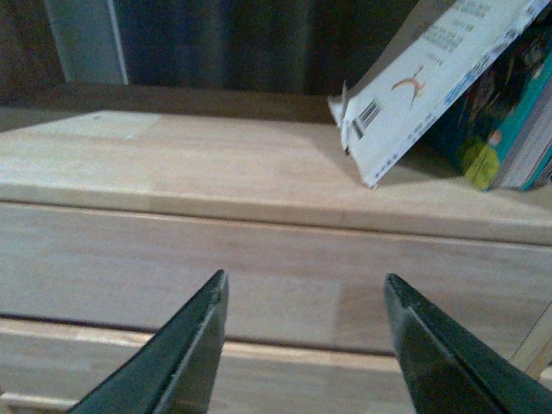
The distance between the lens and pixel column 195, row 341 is 2.8 inches.
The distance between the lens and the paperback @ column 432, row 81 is 9.3 inches.
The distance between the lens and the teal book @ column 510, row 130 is 9.5 inches.
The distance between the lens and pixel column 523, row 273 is 9.9 inches.
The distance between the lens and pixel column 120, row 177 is 10.4 inches.
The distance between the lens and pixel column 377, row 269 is 10.2 inches.
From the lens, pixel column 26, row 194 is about 10.0 inches away.
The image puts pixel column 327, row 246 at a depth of 9.9 inches.
